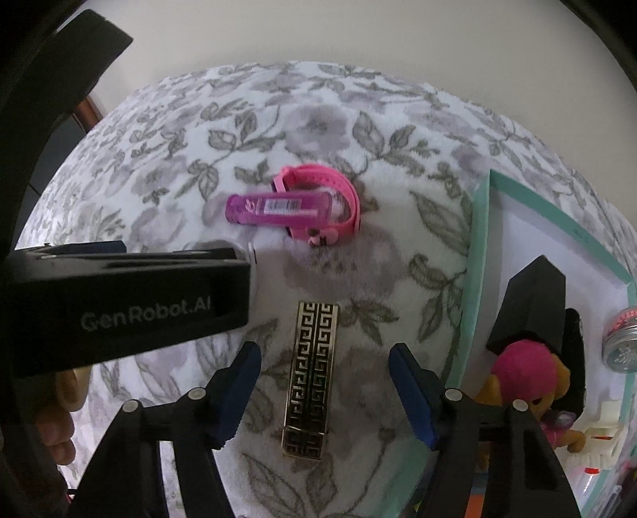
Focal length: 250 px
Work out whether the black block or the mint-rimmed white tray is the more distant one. The mint-rimmed white tray
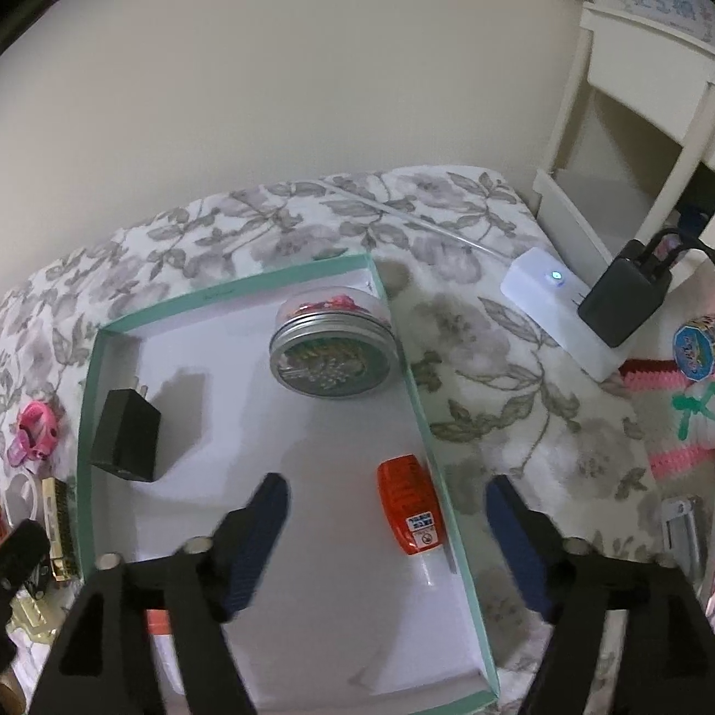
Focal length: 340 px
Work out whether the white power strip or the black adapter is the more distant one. The white power strip
